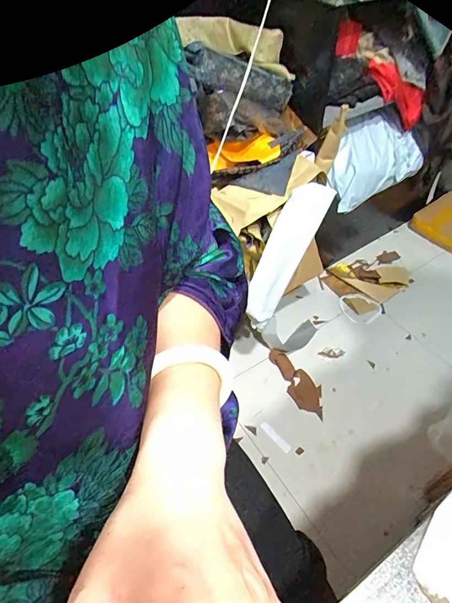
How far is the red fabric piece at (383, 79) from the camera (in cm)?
96.8
